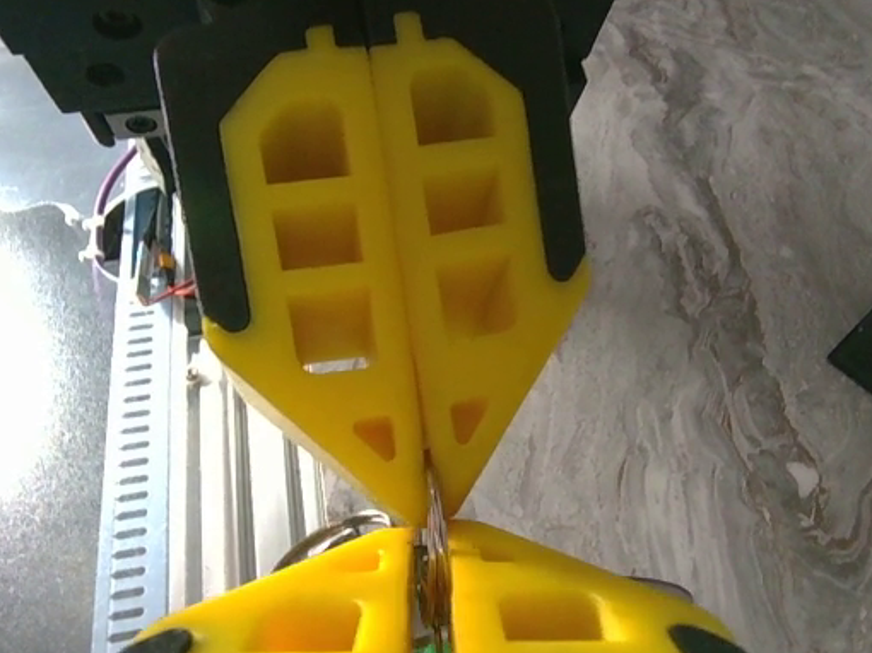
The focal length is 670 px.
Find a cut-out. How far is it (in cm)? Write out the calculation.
Pixel: (305, 135)
Edge pixels: (262, 146), (344, 137)
Span in pixels = sqrt((344 - 262)**2 + (146 - 137)**2) = 82 px
Physical span ~ 1.0 cm
Depth = focal length * physical span / span in pixels = 670 * 1.0 / 82 = 8.2 cm
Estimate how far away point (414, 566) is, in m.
0.08
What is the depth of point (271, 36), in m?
0.08
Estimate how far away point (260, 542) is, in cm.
38.4
